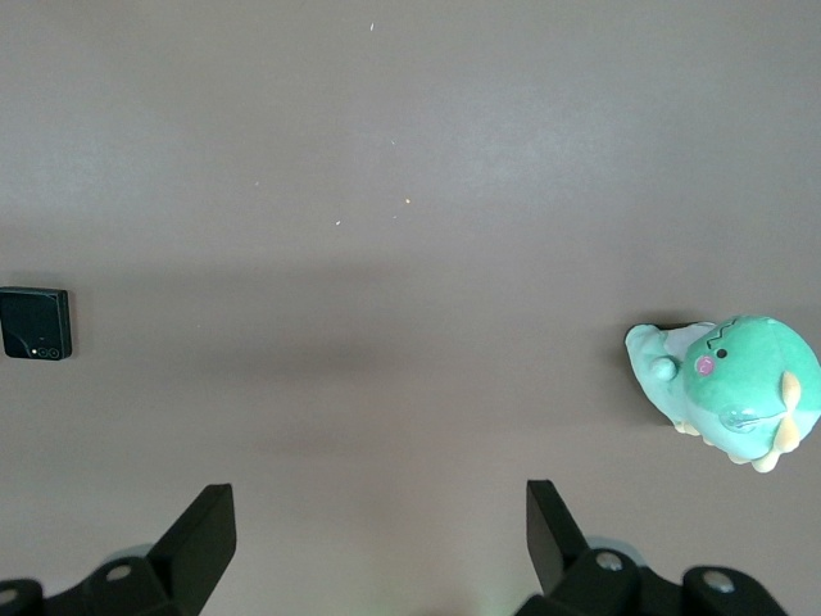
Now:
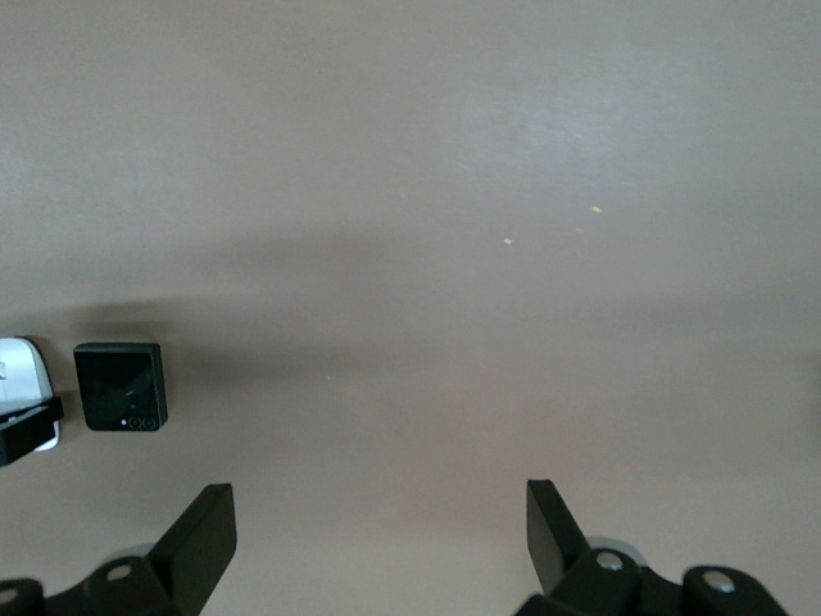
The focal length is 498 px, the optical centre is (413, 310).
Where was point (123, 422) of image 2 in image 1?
[34, 351]
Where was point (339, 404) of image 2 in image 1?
[207, 349]
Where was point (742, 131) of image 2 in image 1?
[523, 146]
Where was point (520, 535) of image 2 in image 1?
[355, 472]
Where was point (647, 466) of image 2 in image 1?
[459, 419]
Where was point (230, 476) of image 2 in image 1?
[121, 404]
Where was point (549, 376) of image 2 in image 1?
[375, 337]
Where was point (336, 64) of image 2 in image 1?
[206, 80]
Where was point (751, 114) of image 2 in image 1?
[529, 133]
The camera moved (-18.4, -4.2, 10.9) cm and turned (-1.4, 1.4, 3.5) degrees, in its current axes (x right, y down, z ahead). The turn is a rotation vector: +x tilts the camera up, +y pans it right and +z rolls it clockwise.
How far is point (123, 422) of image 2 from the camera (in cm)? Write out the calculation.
In image 1: (34, 351)
Lens distortion: small
With the camera's turn undone = (34, 351) rotated by (1.4, -1.4, -3.5) degrees = (18, 363)
Parallax in x = 18 − 123 = -105 px
Pixels from centre = 18 − 413 = -395 px
Depth = (focal length × move right − pixels from centre × move ahead) / parallax = (498 × (-18.4) − (-395) × 10.9) / (-105) = (-9163.2 − (-4305.5)) / (-105) = -4857.7 / (-105) = 46.3 cm
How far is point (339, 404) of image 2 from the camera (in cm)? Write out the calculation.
In image 1: (207, 349)
Lens distortion: small
With the camera's turn undone = (207, 349) rotated by (1.4, -1.4, -3.5) degrees = (195, 350)
Parallax in x = 195 − 339 = -144 px
Pixels from centre = 195 − 413 = -218 px
Depth = (focal length × move right − pixels from centre × move ahead) / parallax = (498 × (-18.4) − (-218) × 10.9) / (-144) = (-9163.2 − (-2376.2)) / (-144) = -6787 / (-144) = 47.1 cm
